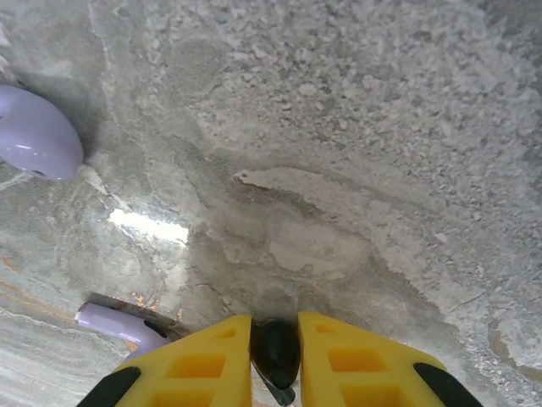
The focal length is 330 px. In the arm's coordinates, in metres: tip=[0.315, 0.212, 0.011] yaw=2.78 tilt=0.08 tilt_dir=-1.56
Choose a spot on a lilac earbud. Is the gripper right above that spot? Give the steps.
Lilac earbud: at (40, 143)
Going straight down, the gripper lands at: (275, 329)
Offset right in the picture ≈ -0.045 m
Offset up in the picture ≈ 0.056 m
Picture right, in the arm's axes = (cos(yaw), sin(yaw)) = (cos(2.78), sin(2.78)) = (-0.935, 0.354)
Picture up, in the arm's axes = (-sin(yaw), cos(yaw)) = (-0.354, -0.935)
Move = offset right · picture right + offset up · picture up = -0.045 · (-0.935, 0.354) + 0.056 · (-0.354, -0.935) = (0.022, -0.068) m
Target = tip + move = (0.315, 0.212) + (0.022, -0.068) = (0.337, 0.144) m
Distance to move = √(0.022² + (-0.068)²) = 0.071 m
Lined up (within 0.02 m)? 0.071 ≥ 0.02, so no
